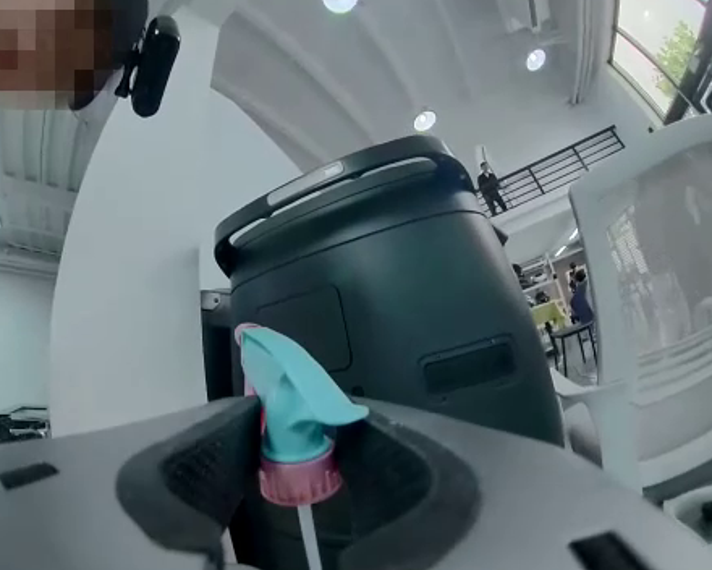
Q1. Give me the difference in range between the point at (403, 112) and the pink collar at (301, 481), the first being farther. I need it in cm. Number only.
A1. 453.6

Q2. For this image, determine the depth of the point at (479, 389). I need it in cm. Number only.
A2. 28.9

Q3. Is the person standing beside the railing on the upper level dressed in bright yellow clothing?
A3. No, the clothing is dark.

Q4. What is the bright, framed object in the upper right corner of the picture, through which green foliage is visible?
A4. A window.

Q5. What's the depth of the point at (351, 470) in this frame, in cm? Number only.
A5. 9.5

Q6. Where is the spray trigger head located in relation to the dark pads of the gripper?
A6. The spray trigger head is between the two dark pads of the gripper.

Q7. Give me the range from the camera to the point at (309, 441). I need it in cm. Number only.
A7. 9.4

